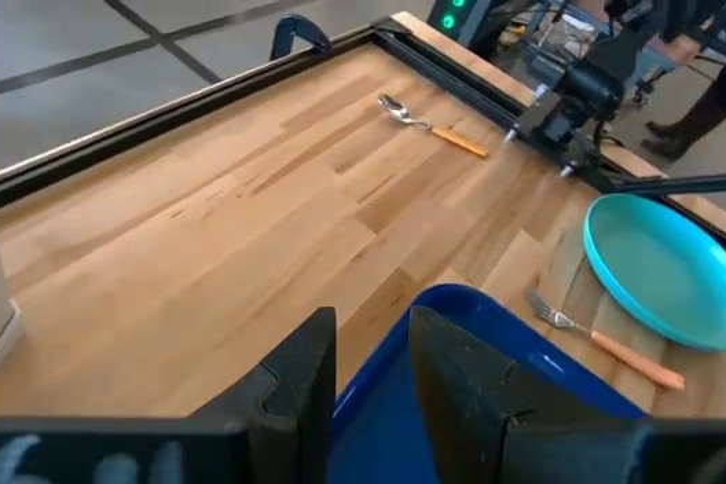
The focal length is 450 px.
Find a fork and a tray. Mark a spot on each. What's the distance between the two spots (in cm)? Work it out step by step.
Fork: pixel (662, 376), depth ≈ 51.0 cm
Tray: pixel (381, 454), depth ≈ 38.5 cm
Gap in the image plane ≈ 33.9 cm
Depth gap = 51.0 - 38.5 = 12.5 cm
Total distance = √(gap in the image plane² + depth gap²) = √(33.9² + 12.5²) = 36.1 cm
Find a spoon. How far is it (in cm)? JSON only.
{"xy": [393, 107], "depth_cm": 70.1}
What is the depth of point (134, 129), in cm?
51.8
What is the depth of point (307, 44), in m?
0.737
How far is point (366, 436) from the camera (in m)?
0.391
